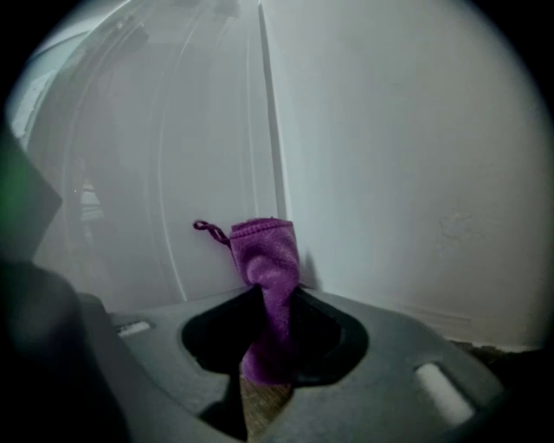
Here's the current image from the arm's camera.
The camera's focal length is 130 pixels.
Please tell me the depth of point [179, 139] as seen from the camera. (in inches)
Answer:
Looks like 3.5 inches.
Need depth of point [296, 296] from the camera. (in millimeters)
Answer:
Around 86 millimeters.
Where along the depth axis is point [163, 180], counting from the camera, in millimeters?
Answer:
Roughly 86 millimeters from the viewpoint.
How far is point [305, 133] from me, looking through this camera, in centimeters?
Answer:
Maybe 11.9 centimeters.
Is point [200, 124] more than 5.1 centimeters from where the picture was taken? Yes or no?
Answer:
yes
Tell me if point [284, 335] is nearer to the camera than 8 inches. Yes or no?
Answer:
yes
